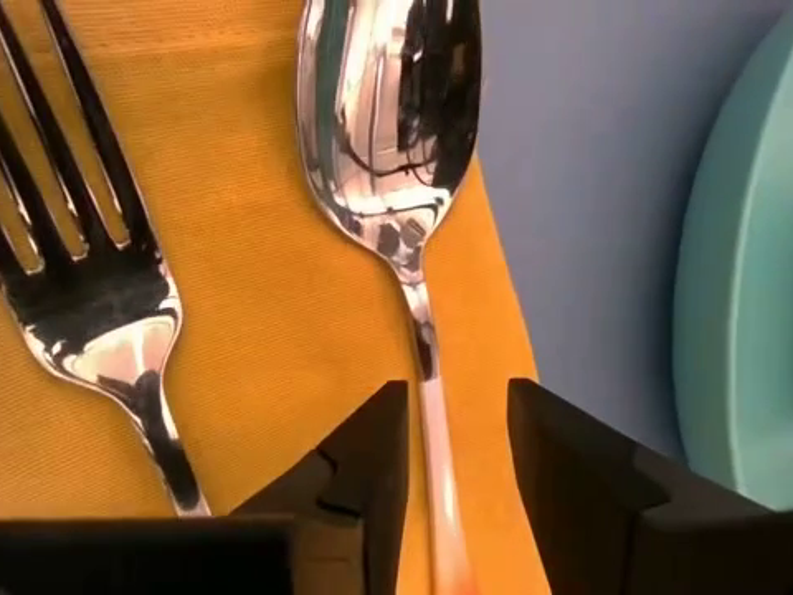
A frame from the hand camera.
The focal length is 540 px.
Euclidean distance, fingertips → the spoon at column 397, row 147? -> Close to 0.055 metres.
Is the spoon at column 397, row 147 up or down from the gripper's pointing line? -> You'd move up.
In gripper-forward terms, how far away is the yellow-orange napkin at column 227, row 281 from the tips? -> Close to 0.008 metres.
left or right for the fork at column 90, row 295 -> Looks like left.
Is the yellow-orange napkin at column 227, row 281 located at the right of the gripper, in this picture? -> No
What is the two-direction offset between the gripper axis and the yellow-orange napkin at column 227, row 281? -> Go 0.046 metres left and 0.022 metres up.
